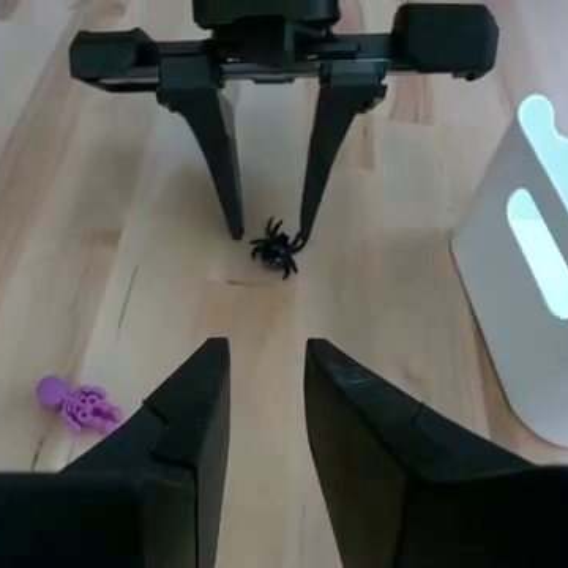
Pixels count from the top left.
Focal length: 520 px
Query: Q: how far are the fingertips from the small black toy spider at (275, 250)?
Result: 15.4 centimetres, roughly.
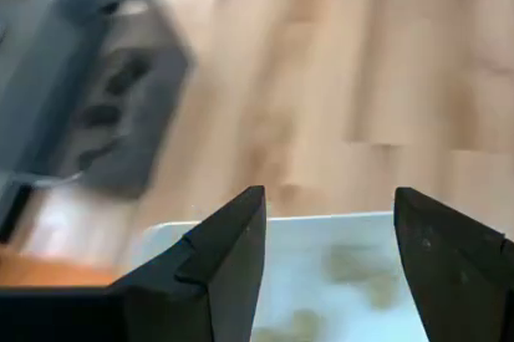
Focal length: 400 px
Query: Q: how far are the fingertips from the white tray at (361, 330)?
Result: 20.4 centimetres, roughly.
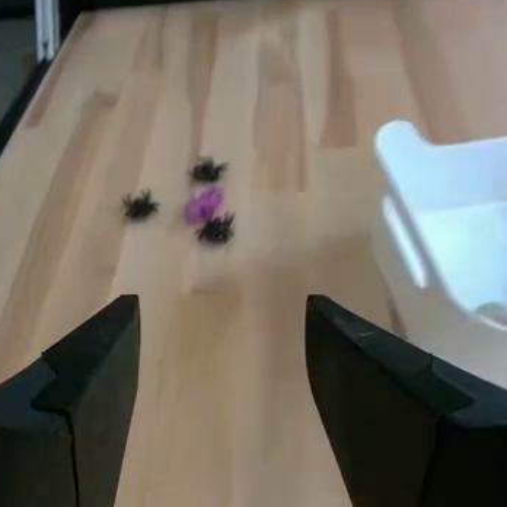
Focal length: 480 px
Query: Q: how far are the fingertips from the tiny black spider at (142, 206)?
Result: 26.2 centimetres, roughly.
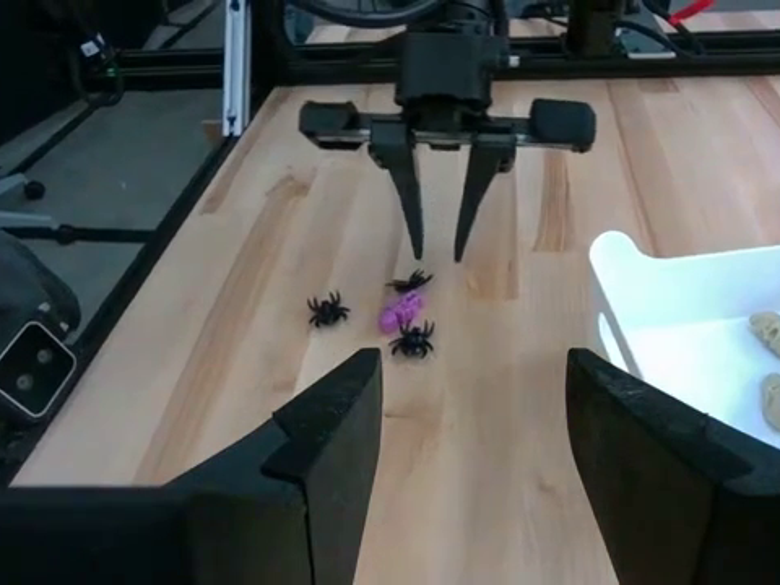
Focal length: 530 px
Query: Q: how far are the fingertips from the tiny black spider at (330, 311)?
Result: 25.5 centimetres, roughly.
